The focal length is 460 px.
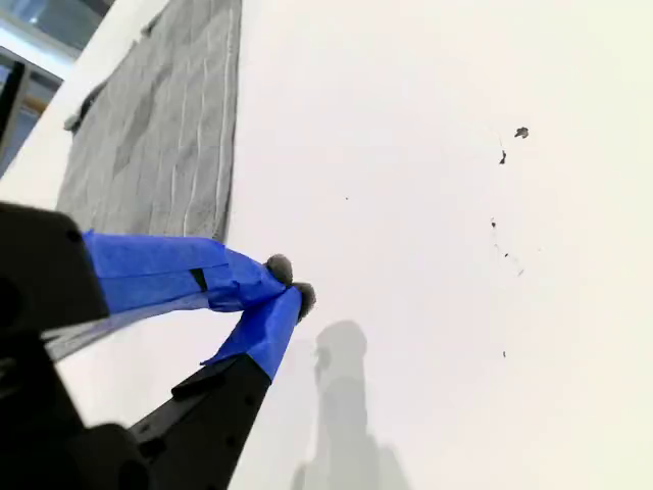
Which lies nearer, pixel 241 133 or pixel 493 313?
pixel 493 313

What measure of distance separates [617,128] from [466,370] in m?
0.073

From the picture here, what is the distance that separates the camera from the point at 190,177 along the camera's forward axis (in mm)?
279

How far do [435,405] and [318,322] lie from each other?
0.178 ft

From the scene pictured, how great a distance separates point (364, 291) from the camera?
15.7 cm

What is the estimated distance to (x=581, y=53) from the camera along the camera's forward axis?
0.425 feet

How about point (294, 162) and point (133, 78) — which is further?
point (133, 78)

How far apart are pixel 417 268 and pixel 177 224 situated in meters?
0.174

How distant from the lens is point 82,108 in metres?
0.539

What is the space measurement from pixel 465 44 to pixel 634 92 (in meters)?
0.061

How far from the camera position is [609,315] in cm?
10.5

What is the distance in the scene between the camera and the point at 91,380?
0.283m

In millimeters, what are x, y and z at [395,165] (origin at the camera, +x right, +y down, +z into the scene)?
(23, -28, 165)

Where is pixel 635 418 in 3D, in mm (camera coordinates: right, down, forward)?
(64, 36, 96)

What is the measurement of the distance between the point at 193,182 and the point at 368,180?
14.0 cm

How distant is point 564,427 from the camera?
0.344 feet

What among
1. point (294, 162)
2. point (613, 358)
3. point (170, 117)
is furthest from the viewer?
point (170, 117)

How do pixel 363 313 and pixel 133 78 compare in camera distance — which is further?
pixel 133 78

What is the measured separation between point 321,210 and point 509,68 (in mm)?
83

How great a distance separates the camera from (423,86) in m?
0.167

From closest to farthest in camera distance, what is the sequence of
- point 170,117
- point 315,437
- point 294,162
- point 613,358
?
1. point 613,358
2. point 315,437
3. point 294,162
4. point 170,117

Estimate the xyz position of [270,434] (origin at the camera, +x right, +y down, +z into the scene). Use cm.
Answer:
(-2.1, 6.8, 16.7)

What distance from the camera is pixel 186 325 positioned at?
0.226 meters
